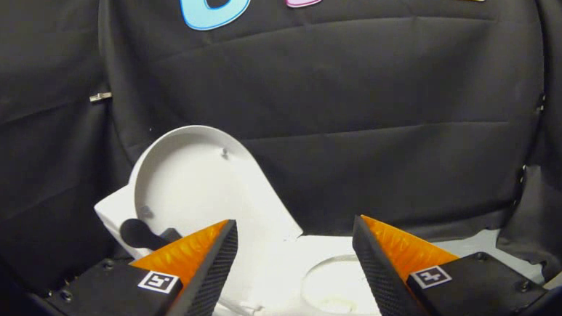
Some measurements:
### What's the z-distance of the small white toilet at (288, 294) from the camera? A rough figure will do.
47 centimeters or so.

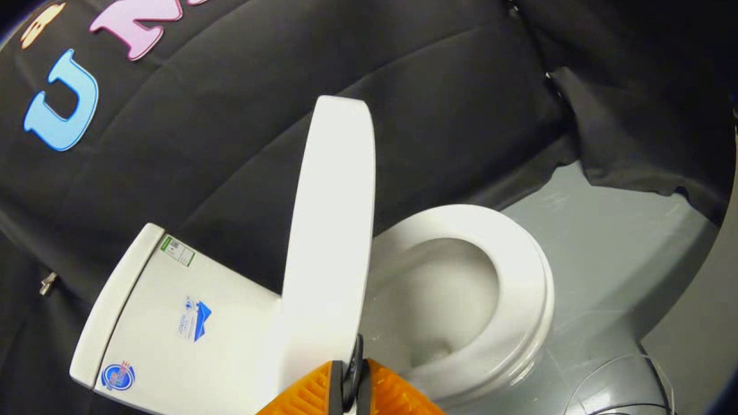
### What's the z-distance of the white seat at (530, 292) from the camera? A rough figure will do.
28 centimeters or so.

